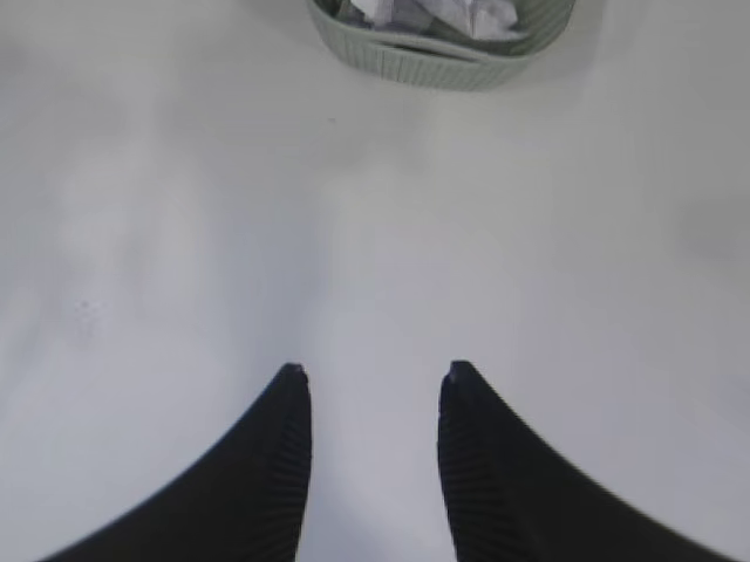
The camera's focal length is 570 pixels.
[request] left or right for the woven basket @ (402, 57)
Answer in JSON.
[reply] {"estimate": "right"}
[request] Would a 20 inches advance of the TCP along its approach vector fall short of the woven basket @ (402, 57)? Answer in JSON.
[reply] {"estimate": false}
